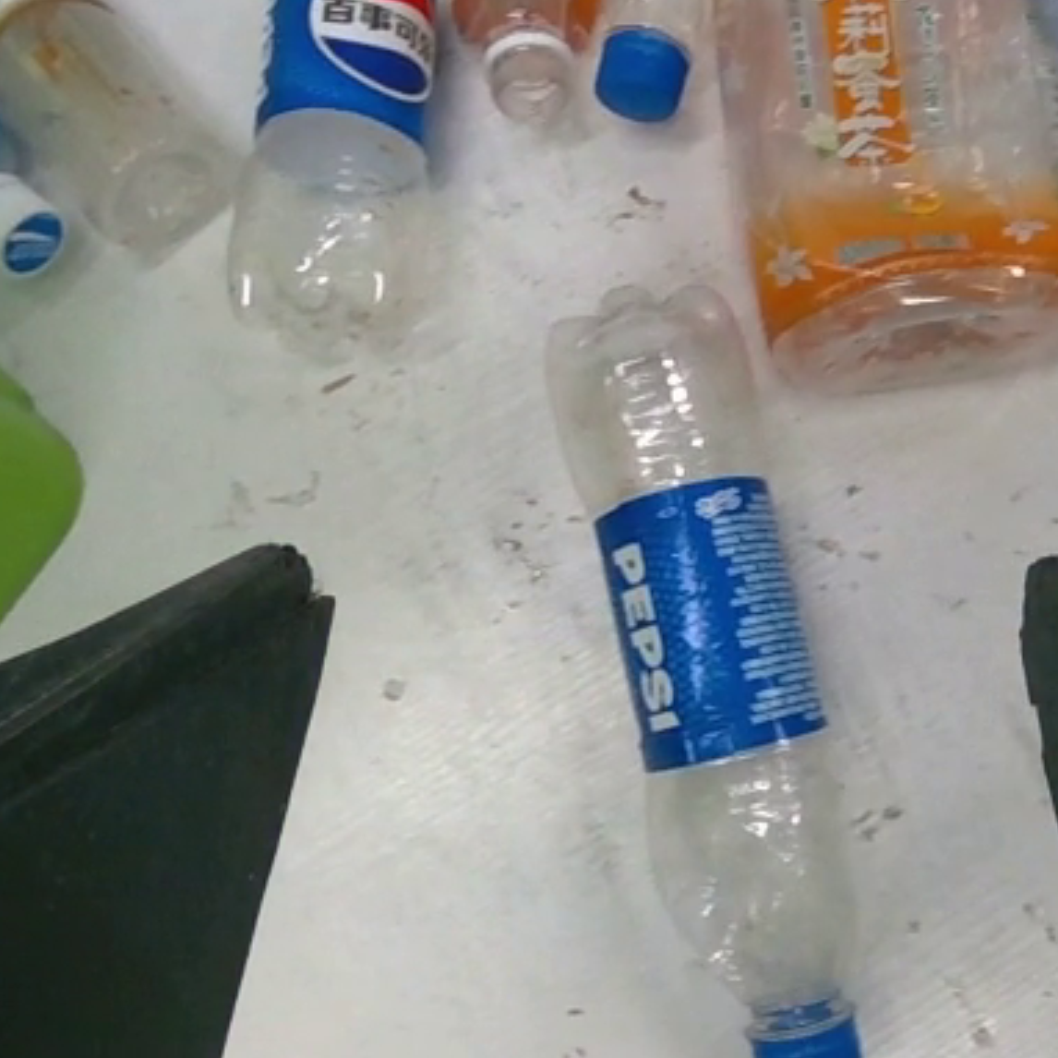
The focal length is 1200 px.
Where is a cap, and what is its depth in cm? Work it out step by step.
Pixel: (641, 65)
Opposite edges: (599, 63), (685, 85)
Size in the image = √((685 − 599)² + (85 − 63)²) = 89 px
Actual size ≈ 2.9 cm
Depth = focal length × actual size / size in the image = 1200 × 2.9 / 89 = 39.1 cm
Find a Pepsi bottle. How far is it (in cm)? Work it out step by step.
Pixel: (333, 217)
Opposite edges: (266, 46), (434, 68)
Size in the image = √((434 − 266)² + (68 − 46)²) = 169 px
Actual size ≈ 5.5 cm
Depth = focal length × actual size / size in the image = 1200 × 5.5 / 169 = 39.1 cm
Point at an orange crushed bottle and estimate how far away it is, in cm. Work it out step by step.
Pixel: (904, 134)
Opposite edges: (730, 127), (1052, 58)
Size in the image = √((1052 − 730)² + (127 − 58)²) = 329 px
Actual size ≈ 10.0 cm
Depth = focal length × actual size / size in the image = 1200 × 10.0 / 329 = 36.5 cm
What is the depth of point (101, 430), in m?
0.43
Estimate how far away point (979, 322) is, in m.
0.35
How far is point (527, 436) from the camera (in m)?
0.41
